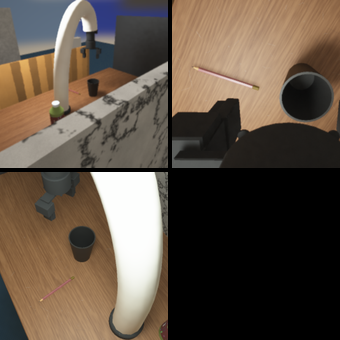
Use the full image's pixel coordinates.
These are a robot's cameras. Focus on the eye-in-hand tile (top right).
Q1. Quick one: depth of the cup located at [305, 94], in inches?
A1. 13.6 inches

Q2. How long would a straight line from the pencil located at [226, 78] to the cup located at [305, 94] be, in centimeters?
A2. 14.1 centimeters

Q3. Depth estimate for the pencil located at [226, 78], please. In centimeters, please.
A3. 37.2 centimeters

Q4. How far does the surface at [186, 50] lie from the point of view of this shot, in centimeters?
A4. 37.2 centimeters

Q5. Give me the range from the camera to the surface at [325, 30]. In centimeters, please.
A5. 32.8 centimeters

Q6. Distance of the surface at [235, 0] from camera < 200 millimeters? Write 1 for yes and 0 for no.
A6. 0

